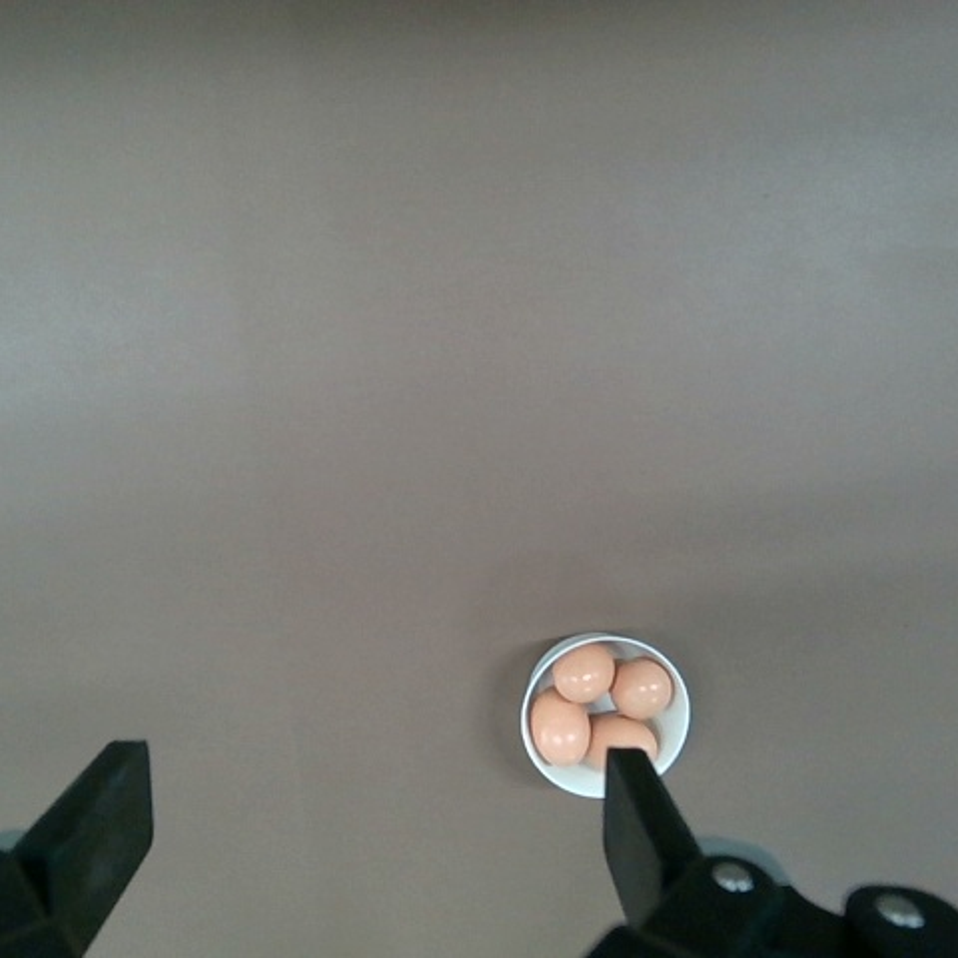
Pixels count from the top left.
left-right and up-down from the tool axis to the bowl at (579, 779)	0.116 m to the right, then 0.194 m down
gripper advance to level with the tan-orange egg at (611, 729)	0.357 m
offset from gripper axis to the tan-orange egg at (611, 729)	0.137 m to the right, then 0.155 m down
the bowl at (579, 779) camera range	0.545 m
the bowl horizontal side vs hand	Right
